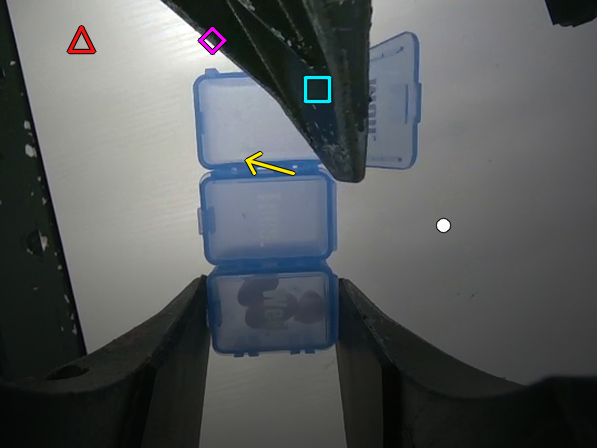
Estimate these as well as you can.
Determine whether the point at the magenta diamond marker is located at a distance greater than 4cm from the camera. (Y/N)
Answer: Y
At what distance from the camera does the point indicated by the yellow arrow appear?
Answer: It's about 12.2cm away.
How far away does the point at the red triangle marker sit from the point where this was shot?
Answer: 29.7cm or so.
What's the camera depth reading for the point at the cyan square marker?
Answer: Close to 8.7cm.
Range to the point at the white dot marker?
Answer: 28.5cm.
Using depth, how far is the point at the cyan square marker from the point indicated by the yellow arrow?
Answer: They're about 4.0cm apart.
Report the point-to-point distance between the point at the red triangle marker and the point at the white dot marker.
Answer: Roughly 27.8cm.
